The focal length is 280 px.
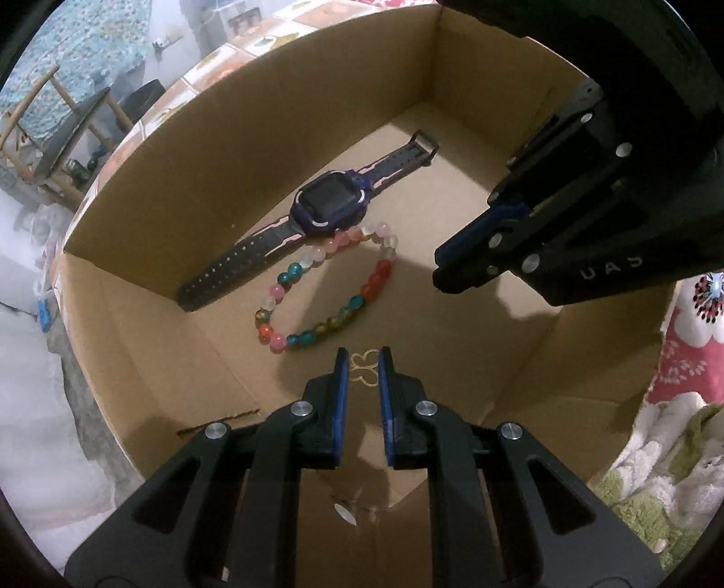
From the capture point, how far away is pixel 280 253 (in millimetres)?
176

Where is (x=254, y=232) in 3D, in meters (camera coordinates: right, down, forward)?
(-0.072, -0.037, 0.171)

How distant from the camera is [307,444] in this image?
0.066 meters

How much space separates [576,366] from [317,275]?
0.162 m

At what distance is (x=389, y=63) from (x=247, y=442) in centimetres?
23.0

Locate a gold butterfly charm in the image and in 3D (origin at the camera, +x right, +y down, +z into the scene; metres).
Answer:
[363, 369], at (-0.001, 0.049, 0.162)

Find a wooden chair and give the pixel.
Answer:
(54,131)

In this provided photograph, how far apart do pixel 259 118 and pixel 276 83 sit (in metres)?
0.022

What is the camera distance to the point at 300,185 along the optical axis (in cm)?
19.5

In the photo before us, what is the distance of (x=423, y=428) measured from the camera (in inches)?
2.81

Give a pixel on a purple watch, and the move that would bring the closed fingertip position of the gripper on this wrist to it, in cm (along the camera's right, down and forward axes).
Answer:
[332,203], offset (-2.0, -9.0, 4.4)

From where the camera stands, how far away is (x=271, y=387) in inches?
6.30

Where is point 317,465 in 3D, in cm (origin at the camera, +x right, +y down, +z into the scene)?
(-1.3, 4.9, 6.5)

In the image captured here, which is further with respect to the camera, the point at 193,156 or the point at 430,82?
the point at 430,82

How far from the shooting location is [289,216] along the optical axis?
17.8cm

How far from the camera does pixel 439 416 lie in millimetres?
72

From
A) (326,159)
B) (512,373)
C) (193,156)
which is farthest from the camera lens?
(326,159)

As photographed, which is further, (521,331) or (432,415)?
(521,331)

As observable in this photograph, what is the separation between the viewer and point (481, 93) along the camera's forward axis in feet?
0.575

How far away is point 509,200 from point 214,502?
0.482 ft

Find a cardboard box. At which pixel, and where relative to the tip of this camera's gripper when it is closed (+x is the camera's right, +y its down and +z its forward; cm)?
[150, 343], offset (-10.3, -0.8, -2.7)
